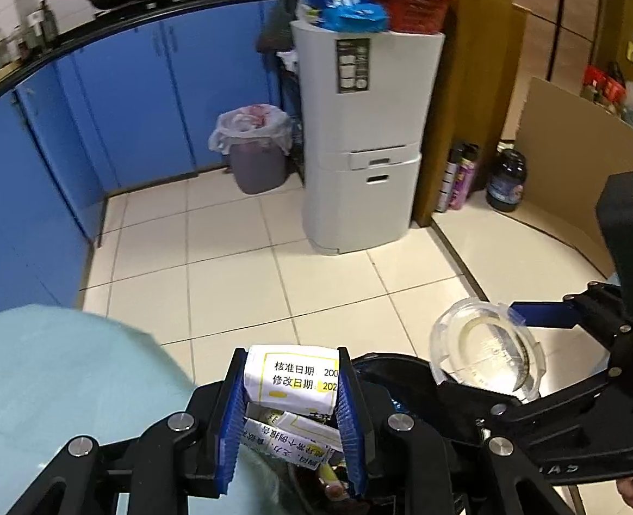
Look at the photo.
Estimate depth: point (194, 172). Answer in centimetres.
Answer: The depth is 143.3 cm.
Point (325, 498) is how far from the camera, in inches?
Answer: 16.7 in from the camera.
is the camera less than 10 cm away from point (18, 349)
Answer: Nope.
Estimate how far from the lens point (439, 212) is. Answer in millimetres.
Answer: It's 1189 mm away.
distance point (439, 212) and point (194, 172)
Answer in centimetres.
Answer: Looks like 106.0 cm.
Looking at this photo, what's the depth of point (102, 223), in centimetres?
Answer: Approximately 124.0 cm.
